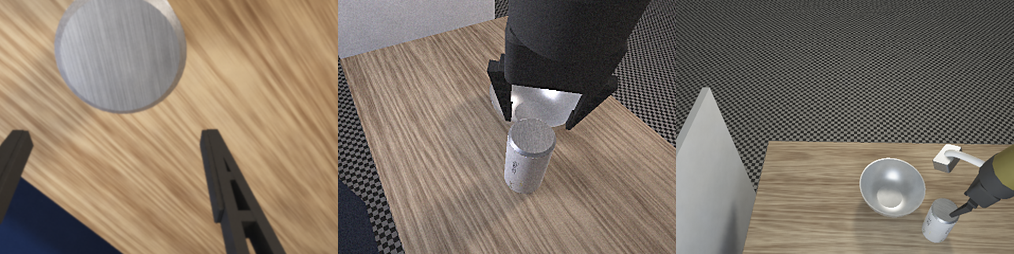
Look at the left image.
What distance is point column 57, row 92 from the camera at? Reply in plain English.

Close to 10.8 inches.

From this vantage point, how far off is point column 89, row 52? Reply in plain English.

I'd say 5.4 inches.

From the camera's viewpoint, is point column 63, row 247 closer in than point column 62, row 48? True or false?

False.

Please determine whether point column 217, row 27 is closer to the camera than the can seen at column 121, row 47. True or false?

False.

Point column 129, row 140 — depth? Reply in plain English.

Roughly 12.0 inches from the viewpoint.

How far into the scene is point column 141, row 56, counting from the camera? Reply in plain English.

Estimated at 5.5 inches.

